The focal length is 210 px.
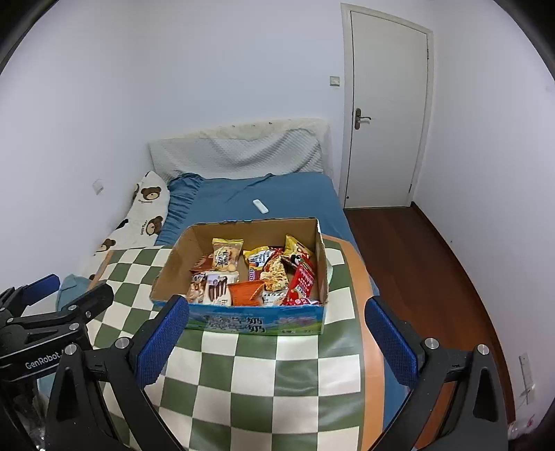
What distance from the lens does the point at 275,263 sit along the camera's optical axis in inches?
18.75

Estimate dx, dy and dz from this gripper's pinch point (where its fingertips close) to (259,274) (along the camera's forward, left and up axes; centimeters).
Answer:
(33.4, 3.4, -5.0)

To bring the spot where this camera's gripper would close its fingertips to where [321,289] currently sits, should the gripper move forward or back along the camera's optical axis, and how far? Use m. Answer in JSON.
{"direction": "forward", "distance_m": 0.270}

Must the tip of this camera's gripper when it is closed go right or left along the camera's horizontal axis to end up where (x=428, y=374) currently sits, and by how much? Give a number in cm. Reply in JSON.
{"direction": "right", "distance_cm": 5.3}

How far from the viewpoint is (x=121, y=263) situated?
0.560m

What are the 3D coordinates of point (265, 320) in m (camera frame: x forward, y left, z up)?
(0.341, 0.015, -0.145)

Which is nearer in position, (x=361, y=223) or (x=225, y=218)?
(x=225, y=218)

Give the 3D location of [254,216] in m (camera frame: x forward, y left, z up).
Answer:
(1.292, 0.124, 0.109)

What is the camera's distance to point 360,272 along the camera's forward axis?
1.482 ft

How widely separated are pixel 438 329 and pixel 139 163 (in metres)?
2.535

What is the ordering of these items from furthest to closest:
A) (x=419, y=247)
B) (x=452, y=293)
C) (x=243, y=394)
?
1. (x=419, y=247)
2. (x=452, y=293)
3. (x=243, y=394)

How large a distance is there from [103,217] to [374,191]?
7.634 ft

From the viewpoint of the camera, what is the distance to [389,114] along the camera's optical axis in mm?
1432

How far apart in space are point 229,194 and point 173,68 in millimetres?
1134

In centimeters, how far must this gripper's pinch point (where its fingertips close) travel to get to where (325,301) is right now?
20.8

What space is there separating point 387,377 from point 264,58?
1799mm

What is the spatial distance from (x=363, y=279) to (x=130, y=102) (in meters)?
1.832

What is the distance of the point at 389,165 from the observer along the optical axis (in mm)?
1778

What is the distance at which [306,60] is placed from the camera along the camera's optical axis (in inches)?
46.18

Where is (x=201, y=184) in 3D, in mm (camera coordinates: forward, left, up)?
(1612, 583, 405)

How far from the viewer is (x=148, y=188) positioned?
1330mm

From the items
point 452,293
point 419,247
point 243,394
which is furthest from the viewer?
point 419,247

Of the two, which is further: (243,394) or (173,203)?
(173,203)

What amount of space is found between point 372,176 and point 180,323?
6.953 ft

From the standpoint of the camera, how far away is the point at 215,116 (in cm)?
143.6

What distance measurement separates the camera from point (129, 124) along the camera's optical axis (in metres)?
1.181

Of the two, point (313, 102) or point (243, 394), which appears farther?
point (313, 102)
